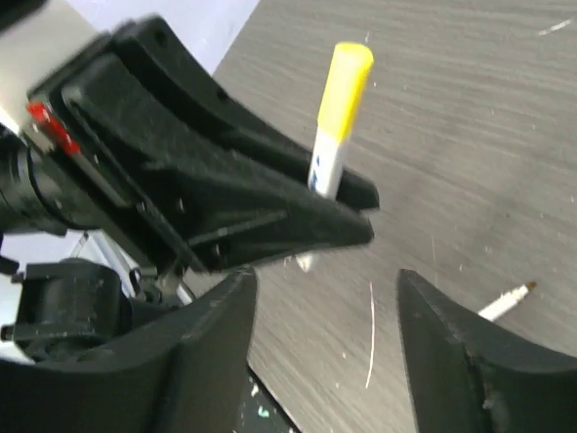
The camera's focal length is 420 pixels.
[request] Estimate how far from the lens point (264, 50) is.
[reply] 55.8 cm
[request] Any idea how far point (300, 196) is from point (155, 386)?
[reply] 10.9 cm
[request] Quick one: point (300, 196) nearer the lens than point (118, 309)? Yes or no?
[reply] Yes
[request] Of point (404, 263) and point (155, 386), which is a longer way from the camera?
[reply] Point (404, 263)
